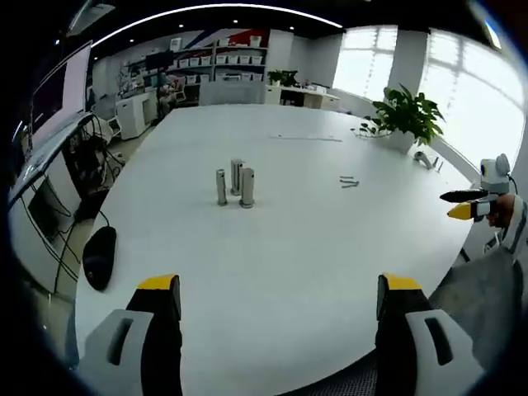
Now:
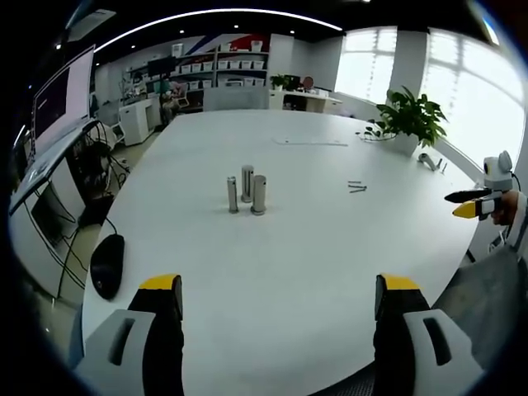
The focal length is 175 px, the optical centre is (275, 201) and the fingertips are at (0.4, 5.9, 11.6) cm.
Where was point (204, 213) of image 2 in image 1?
[194, 206]
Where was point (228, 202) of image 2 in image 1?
[217, 195]
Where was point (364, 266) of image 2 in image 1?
[358, 264]
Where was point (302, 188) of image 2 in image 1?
[294, 182]
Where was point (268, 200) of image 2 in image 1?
[257, 193]
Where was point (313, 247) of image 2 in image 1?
[304, 242]
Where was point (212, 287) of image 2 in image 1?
[203, 282]
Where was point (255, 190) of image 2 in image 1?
[243, 183]
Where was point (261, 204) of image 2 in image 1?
[250, 197]
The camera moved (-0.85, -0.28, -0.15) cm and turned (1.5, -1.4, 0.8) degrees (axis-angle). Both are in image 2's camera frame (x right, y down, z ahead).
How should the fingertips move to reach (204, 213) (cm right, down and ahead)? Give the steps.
Same point in image 1: (194, 206)
Lens distortion: small
Corrected for the turn = (194, 206) rotated by (-1.5, 1.4, -0.8) degrees = (199, 212)
Parallax in x = 199 - 204 = -5 px, too small to triangulate
Depth ~ 27.7 cm
Right of the camera ~ -12.0 cm
Down from the camera ~ 2.0 cm
From the fingertips = (right, down, depth) - fingertips = (-12.0, 2.0, 27.7) - (0.4, 5.9, 11.6) = (-12.4, -3.9, 16.1) cm
Would closing now pinch that exact spot? no
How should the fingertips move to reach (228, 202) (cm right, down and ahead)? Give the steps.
Same point in image 1: (217, 195)
Lens distortion: small
Corrected for the turn = (217, 195) rotated by (-1.5, 1.4, -0.8) degrees = (222, 200)
Parallax in x = 222 - 228 = -6 px, too small to triangulate
Depth ~ 27.6 cm
Right of the camera = (x - centre x) * depth / focal length = (228 - 275) * 27.6 / 175 = -7.4 cm
Down from the camera = (y - centre y) * depth / focal length = (202 - 201) * 27.6 / 175 = 0.2 cm
From the fingertips = (right, down, depth) - fingertips = (-7.4, 0.2, 27.6) - (0.4, 5.9, 11.6) = (-7.8, -5.7, 16.0) cm
Would closing now pinch that exact spot? no
